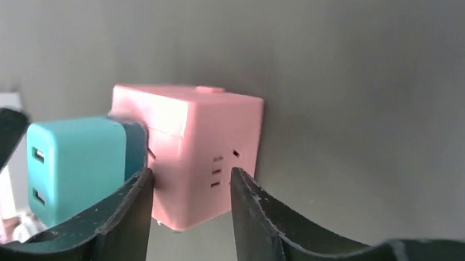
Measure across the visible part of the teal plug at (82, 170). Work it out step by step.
Physical span ≈ 4.9 cm
Edge pixels: (28, 176), (146, 164)
Span in the image = √((146 − 28)² + (176 − 164)²) = 119 px
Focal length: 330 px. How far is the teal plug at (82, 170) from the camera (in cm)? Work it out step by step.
Distance = focal length × physical span / span in the image = 330 × 4.9 / 119 = 13.6 cm
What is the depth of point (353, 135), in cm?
14.8
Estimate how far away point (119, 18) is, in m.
0.26
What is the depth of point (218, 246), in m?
0.21
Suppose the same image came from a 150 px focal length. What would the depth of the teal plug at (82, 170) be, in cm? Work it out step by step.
Distance = focal length × physical span / span in the image = 150 × 4.9 / 119 = 6.2 cm
